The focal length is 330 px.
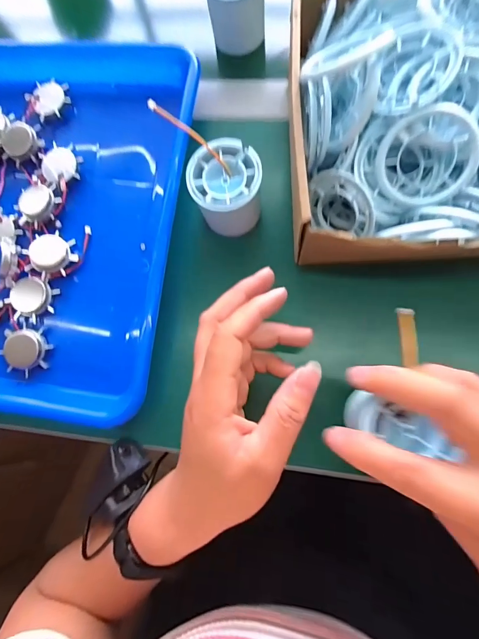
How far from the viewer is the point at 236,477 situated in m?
0.18

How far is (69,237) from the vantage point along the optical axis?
0.965 ft

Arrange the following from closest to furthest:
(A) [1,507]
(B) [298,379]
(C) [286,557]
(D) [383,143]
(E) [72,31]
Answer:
(B) [298,379] → (D) [383,143] → (C) [286,557] → (A) [1,507] → (E) [72,31]

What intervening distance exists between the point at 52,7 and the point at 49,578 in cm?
122.8

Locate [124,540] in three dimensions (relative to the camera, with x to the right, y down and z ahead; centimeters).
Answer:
(-8.1, 15.6, 23.1)

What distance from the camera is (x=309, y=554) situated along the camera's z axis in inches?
12.59

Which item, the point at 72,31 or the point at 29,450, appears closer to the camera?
the point at 29,450

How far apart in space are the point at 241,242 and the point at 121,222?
110 millimetres

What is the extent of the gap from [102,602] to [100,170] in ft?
1.28

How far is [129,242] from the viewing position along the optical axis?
0.29 metres

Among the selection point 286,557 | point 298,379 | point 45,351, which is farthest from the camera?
point 286,557

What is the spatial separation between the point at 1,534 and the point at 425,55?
0.97 metres

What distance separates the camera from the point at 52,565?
0.978ft

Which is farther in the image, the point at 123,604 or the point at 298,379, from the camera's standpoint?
the point at 123,604

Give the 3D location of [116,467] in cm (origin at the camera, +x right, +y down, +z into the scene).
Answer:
(-8.9, 10.7, 23.6)

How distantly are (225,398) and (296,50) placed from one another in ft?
0.78

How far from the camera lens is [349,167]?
0.717ft

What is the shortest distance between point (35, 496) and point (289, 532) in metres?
0.67

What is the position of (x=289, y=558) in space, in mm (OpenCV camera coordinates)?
(49, 231, 318)

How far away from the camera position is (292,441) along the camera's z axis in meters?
0.18

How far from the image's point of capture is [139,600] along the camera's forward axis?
0.30 metres

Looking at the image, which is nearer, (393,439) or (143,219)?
(393,439)

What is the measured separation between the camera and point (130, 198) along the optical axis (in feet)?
0.97
